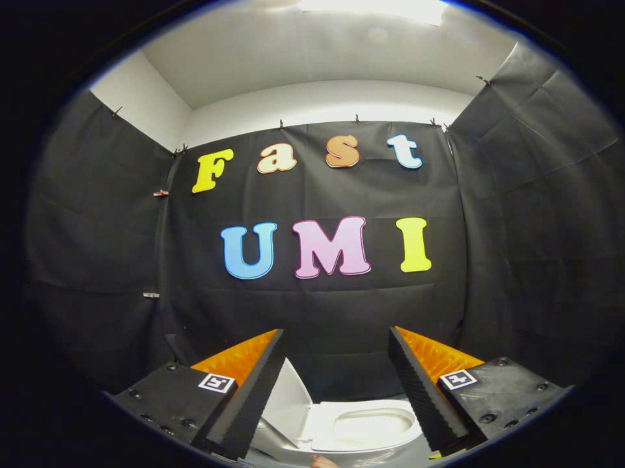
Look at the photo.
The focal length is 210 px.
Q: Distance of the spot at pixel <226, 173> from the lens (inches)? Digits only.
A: 48.8
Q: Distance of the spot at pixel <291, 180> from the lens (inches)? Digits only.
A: 45.6
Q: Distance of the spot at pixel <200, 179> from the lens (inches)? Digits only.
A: 49.7
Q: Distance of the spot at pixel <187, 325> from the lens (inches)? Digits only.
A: 39.7
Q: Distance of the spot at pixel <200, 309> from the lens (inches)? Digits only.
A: 40.0
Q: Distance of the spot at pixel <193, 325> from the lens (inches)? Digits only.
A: 39.5
